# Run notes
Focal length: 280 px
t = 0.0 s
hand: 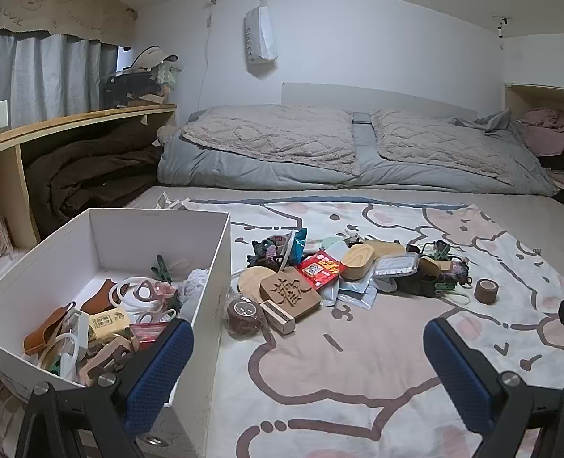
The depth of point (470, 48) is 1071mm.
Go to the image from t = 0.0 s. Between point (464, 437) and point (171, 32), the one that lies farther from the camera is point (171, 32).
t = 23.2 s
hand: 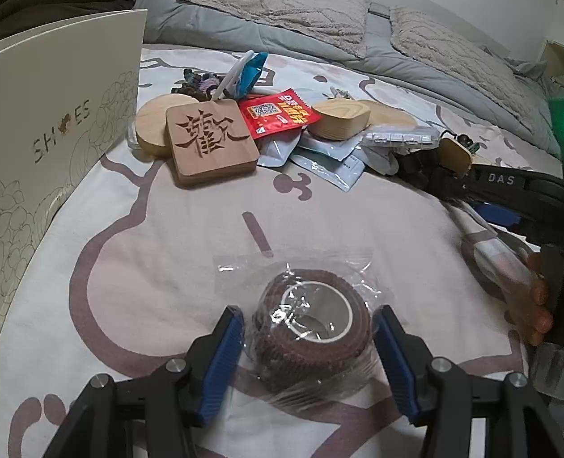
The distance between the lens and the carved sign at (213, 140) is 199mm.
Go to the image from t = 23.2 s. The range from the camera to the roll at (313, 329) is 94mm.
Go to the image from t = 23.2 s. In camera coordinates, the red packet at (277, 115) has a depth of 225mm.
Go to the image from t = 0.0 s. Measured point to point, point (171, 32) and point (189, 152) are 836mm apart.
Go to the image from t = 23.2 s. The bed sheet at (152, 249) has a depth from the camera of 137mm.
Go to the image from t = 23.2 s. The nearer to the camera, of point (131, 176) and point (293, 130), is point (131, 176).
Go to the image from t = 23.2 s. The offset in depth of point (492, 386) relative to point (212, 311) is -63mm.
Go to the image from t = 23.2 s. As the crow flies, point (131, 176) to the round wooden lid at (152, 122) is 56mm.
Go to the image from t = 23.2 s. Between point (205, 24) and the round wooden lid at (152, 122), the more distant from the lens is point (205, 24).
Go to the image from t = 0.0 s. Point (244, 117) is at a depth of 1049mm.
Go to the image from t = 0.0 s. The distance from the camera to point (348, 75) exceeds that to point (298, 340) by 890mm.
